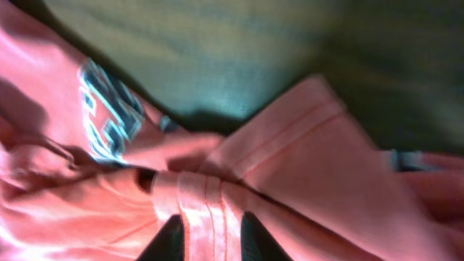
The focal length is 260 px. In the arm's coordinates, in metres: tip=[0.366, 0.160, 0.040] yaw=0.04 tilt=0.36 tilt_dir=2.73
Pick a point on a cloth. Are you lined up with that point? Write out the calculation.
Cloth: pixel (69, 212)
Spot straight below the gripper: (226, 203)
Error right in the picture ~ -0.110 m
Error up in the picture ~ -0.034 m
Picture right, in the arm's axes = (cos(yaw), sin(yaw)) = (cos(0.04), sin(0.04)) = (0.999, 0.040)
Picture up, in the arm's axes = (-sin(yaw), cos(yaw)) = (-0.040, 0.999)
Move = error right * picture right + error up * picture up = -0.110 * (0.999, 0.040) + (-0.034) * (-0.040, 0.999) = (-0.109, -0.038) m
New position = tip + move = (0.366, 0.160) + (-0.109, -0.038) = (0.257, 0.122) m
Length of the move = sqrt((-0.109)**2 + (-0.038)**2) = 0.115 m
Lined up (within 0.02 m)? 0.115 >= 0.02, so no
